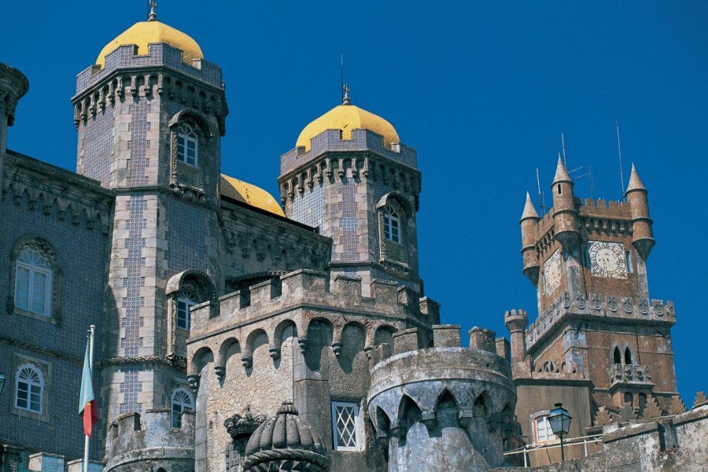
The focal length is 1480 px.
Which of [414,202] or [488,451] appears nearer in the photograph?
[488,451]

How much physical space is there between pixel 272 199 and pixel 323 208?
3.52 meters

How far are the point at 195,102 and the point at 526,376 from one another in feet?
80.8

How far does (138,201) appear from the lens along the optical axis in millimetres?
46625

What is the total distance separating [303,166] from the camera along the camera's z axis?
54250 mm

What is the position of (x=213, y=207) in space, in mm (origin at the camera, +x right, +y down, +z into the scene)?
(-4550, -930, 48062)

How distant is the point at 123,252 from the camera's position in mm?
45938

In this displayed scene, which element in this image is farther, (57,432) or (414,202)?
(414,202)

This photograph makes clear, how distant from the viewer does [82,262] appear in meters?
45.5

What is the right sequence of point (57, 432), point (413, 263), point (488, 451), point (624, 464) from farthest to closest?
1. point (413, 263)
2. point (57, 432)
3. point (488, 451)
4. point (624, 464)

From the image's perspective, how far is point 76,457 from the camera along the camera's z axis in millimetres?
42625

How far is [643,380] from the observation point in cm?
7675

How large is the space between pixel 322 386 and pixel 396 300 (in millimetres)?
3235

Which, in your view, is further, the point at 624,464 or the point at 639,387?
the point at 639,387

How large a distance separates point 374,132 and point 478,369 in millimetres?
21645

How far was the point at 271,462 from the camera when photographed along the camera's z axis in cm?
2992

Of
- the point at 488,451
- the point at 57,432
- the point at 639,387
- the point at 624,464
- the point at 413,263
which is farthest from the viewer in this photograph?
the point at 639,387

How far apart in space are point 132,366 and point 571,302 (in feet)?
130

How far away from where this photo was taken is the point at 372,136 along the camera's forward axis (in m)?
53.8

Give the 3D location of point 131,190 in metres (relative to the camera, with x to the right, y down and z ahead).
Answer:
(-7.00, -1.42, 46.72)

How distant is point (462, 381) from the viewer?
3344 cm

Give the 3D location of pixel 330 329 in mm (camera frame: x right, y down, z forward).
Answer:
(-557, 2237, 35594)

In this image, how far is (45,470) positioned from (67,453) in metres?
4.99
